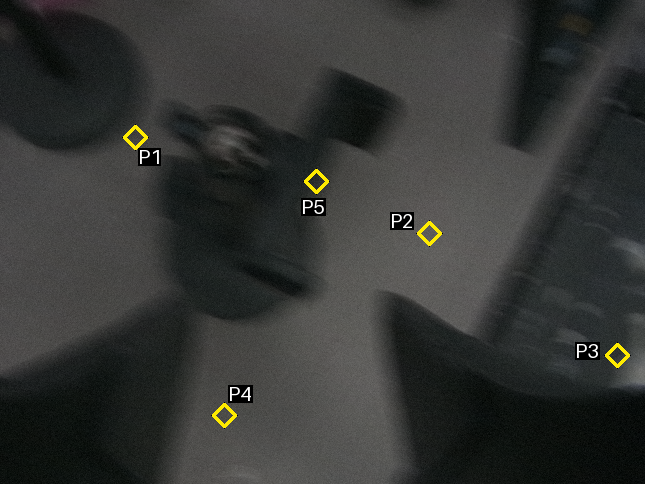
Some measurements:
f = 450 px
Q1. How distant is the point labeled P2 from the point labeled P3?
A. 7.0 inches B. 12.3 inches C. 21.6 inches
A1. A. 7.0 inches

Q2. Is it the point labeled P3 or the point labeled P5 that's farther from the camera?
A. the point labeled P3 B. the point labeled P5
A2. A. the point labeled P3

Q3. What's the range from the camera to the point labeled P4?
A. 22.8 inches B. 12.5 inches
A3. B. 12.5 inches

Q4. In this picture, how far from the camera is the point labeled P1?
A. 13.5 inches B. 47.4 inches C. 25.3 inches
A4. A. 13.5 inches

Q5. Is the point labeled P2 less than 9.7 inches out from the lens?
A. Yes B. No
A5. B. No

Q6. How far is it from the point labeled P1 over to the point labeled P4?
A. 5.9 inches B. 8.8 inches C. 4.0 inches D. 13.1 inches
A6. B. 8.8 inches

